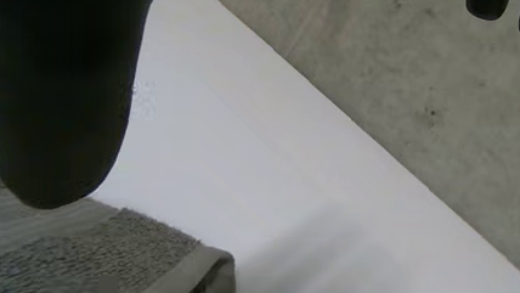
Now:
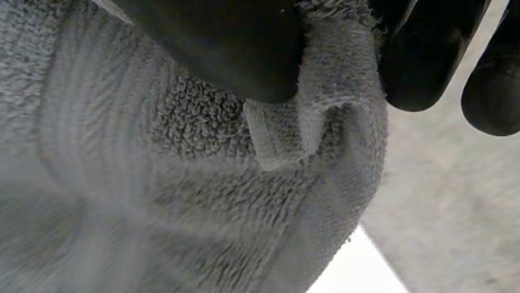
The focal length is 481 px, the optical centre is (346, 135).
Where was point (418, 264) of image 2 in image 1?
[493, 207]
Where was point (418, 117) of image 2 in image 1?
[460, 34]
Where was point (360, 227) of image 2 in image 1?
[416, 178]
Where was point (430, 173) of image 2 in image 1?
[487, 97]
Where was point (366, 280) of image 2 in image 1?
[437, 236]
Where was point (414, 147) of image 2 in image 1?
[462, 71]
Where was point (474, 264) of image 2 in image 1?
out of view
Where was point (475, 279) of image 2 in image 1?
out of view
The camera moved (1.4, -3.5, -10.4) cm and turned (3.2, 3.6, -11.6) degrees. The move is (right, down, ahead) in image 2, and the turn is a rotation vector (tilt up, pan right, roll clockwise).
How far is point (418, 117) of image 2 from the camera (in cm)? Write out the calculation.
Match in image 1: (460, 34)
Lens distortion: small
Corrected for the turn = (460, 34) rotated by (-3.2, -3.6, 11.6) degrees = (443, 84)
Parallax in y = 84 - 117 = -33 px
Pixels from centre = 84 - 135 = -51 px
Depth = (focal length × move down - pixels from centre × move ahead) / parallax = (481 × (-3.5) - (-51) × (-10.4)) / (-33) = (-1683.5 - 530.4) / (-33) = -2213.9 / (-33) = 67.1 cm
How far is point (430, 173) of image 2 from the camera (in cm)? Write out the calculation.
Match in image 1: (487, 97)
Lens distortion: small
Corrected for the turn = (487, 97) rotated by (-3.2, -3.6, 11.6) degrees = (457, 150)
Parallax in x = 457 - 430 = 27 px
Pixels from centre = 457 - 346 = 111 px
Depth = (focal length × move right - pixels from centre × move ahead) / parallax = (481 × 1.4 - 111 × (-10.4)) / 27 = (673.4 - (-1154.4)) / 27 = 1827.8 / 27 = 67.7 cm
